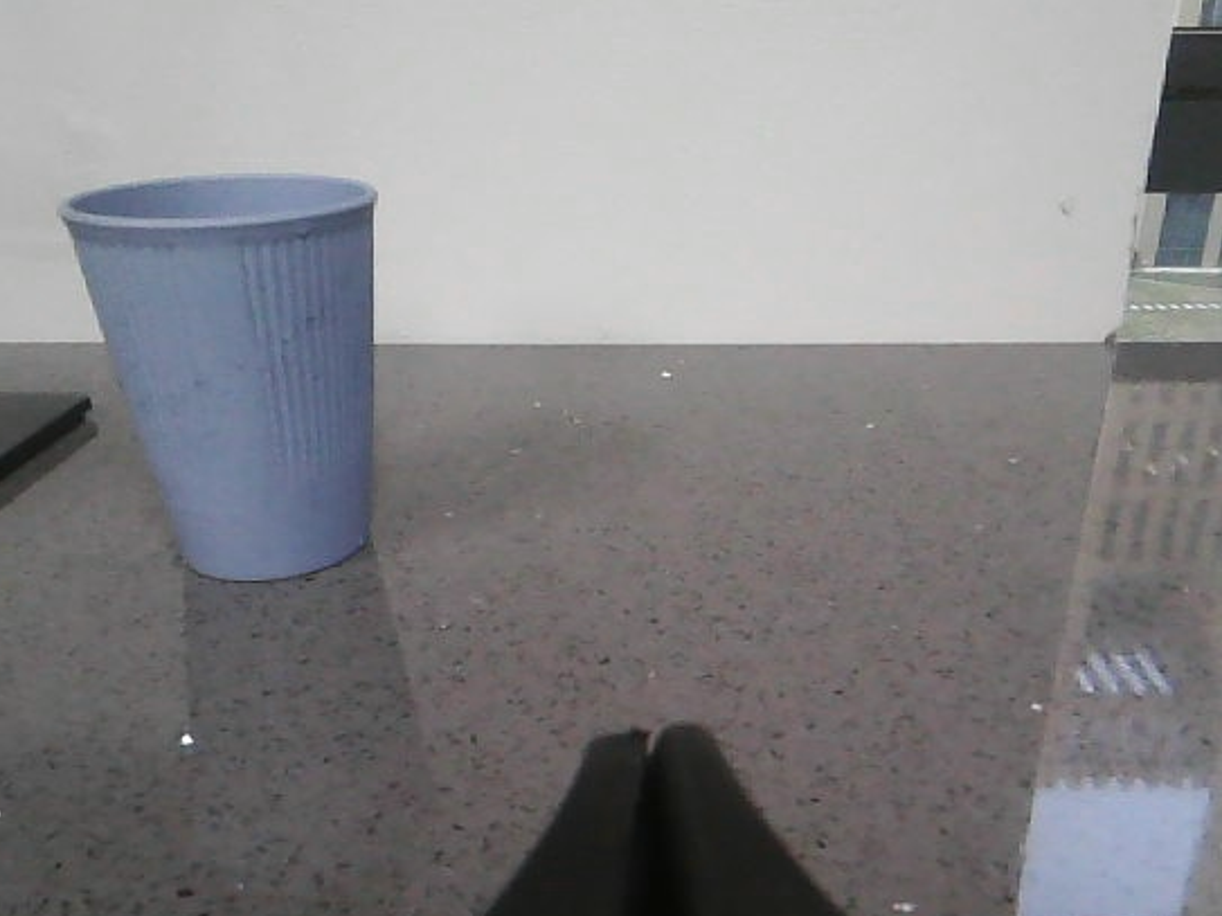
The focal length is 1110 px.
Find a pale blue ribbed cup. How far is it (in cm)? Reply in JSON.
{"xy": [237, 374], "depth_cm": 29.5}
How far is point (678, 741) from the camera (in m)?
0.105
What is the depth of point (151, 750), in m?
0.259
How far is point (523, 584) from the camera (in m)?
0.334
